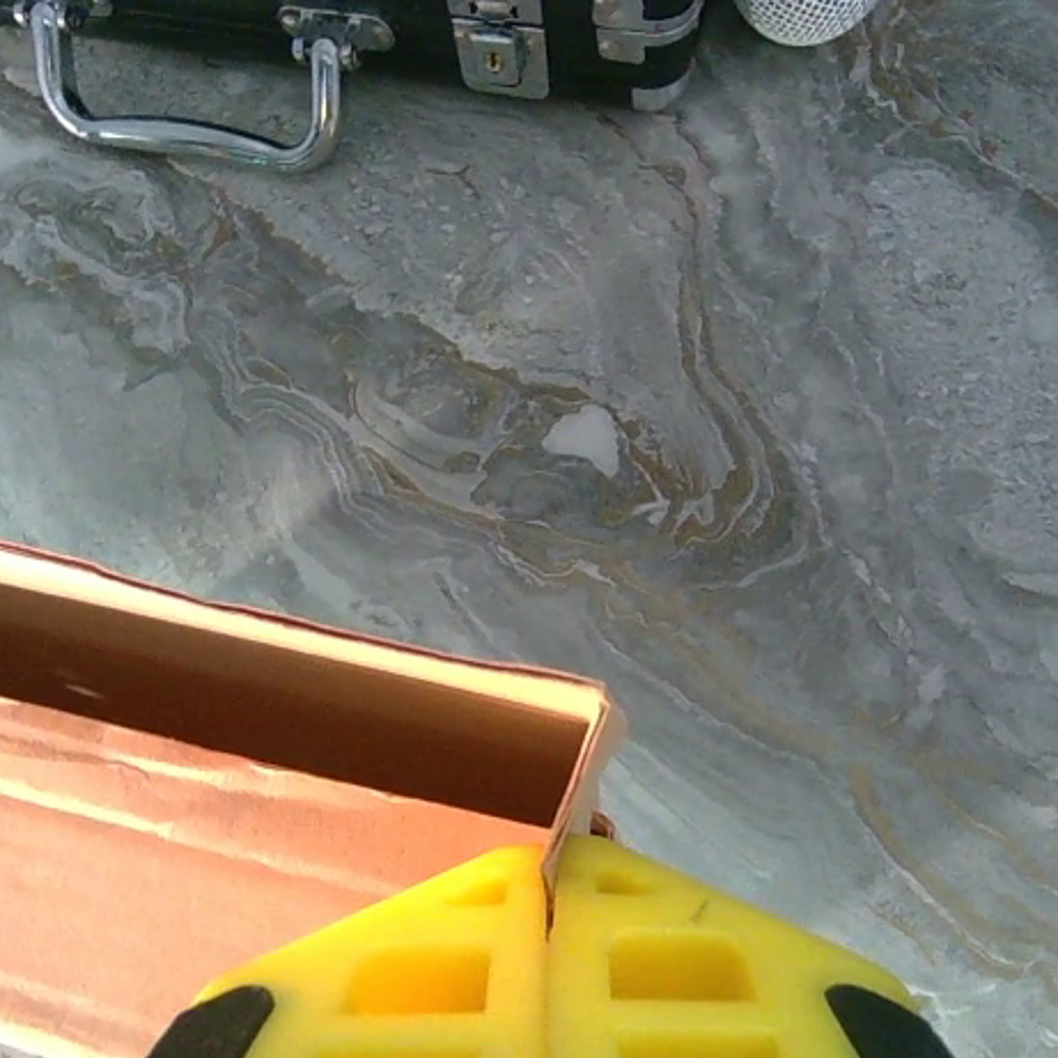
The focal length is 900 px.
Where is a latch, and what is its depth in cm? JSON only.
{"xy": [496, 33], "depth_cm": 24.6}
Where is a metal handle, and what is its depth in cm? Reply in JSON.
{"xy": [125, 131], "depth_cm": 28.2}
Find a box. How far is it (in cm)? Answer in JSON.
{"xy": [92, 786], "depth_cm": 11.3}
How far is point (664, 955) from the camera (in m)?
0.072
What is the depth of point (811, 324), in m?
0.245
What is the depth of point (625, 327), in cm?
25.1
